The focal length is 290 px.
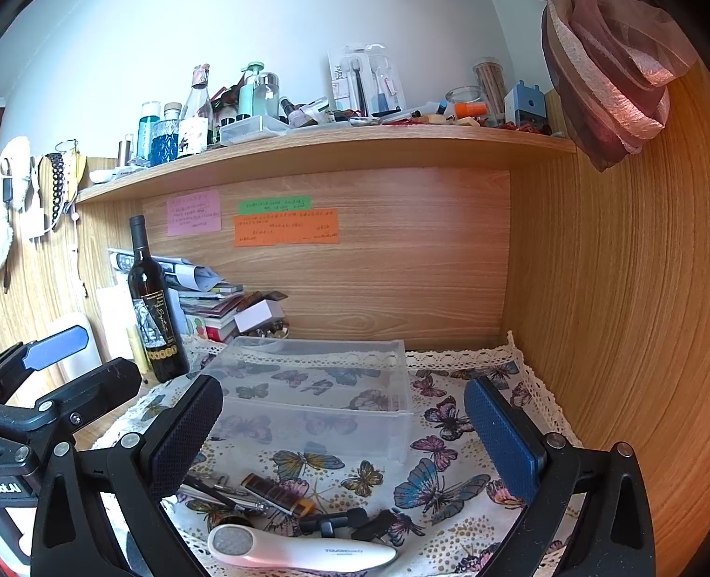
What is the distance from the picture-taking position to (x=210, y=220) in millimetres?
520

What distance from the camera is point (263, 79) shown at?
34.3cm

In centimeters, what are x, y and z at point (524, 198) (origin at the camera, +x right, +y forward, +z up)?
(27.6, 39.4, 14.9)

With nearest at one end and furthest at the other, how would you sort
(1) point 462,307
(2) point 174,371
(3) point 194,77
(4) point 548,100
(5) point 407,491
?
(5) point 407,491
(4) point 548,100
(3) point 194,77
(2) point 174,371
(1) point 462,307

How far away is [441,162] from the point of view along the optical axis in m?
0.41

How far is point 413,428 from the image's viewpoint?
1.048 ft

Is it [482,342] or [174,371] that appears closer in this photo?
[174,371]

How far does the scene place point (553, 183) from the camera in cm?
29.4

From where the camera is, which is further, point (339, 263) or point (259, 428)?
point (339, 263)

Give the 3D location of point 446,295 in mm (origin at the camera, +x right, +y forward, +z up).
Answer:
(170, 514, -13)

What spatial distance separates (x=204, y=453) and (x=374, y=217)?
17.54 inches

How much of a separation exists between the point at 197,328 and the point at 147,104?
0.45 m

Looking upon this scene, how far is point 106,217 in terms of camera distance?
410mm

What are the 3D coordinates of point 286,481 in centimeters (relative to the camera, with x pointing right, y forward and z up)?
(-6.9, 24.1, -19.9)

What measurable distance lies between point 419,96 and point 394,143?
0.26 metres

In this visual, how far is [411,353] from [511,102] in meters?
0.43

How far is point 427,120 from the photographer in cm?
25.2

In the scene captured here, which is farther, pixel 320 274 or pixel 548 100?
pixel 320 274

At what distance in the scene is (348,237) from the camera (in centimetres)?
50.6

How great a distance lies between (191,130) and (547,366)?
57.9 centimetres

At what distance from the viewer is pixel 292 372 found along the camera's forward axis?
1.490 feet

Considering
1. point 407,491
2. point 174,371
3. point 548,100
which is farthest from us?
point 174,371

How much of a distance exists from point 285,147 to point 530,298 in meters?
0.40
